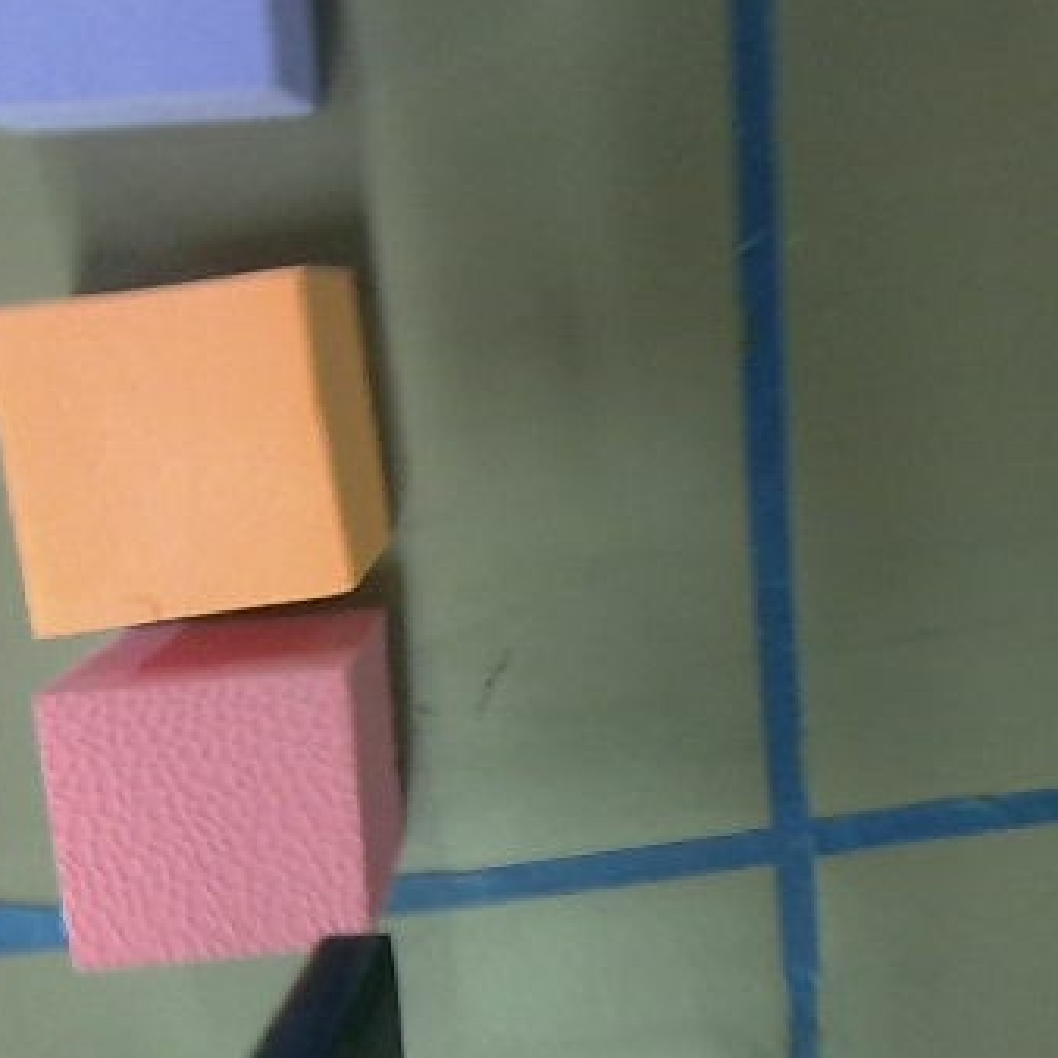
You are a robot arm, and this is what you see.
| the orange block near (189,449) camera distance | 26.9 cm |
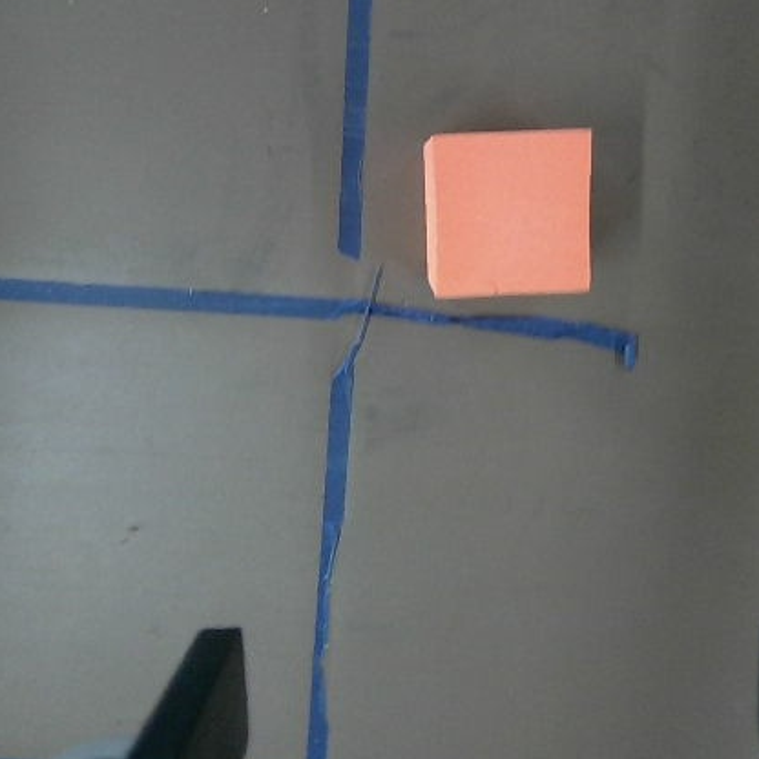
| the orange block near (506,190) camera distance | 31.8 cm |
